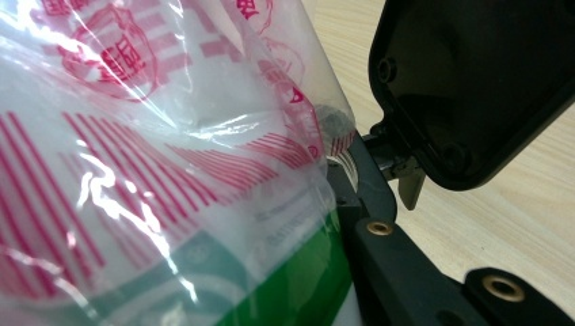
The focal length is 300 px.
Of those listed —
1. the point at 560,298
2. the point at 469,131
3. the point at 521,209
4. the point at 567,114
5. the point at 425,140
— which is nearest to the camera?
the point at 469,131

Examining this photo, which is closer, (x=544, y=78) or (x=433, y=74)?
(x=544, y=78)

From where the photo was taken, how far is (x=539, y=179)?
198 millimetres

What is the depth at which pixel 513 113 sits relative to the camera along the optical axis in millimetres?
76

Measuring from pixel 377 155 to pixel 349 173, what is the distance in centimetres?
1.7

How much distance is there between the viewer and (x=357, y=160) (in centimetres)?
10.7

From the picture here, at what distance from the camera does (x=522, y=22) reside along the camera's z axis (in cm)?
7.0

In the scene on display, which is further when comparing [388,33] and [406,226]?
[406,226]

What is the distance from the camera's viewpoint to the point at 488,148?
8.4 cm

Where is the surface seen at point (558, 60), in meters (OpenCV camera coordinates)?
(0.060, -0.023, 0.065)

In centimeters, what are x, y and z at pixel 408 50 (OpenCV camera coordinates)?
(4.7, -4.3, 11.2)

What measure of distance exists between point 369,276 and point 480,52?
0.070 meters

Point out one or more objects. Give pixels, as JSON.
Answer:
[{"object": "bag", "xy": [155, 155]}]

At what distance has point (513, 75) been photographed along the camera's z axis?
0.075 m

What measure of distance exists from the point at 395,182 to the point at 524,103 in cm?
13.6

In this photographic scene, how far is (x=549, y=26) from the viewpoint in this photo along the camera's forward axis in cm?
6.5

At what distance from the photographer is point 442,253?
177mm
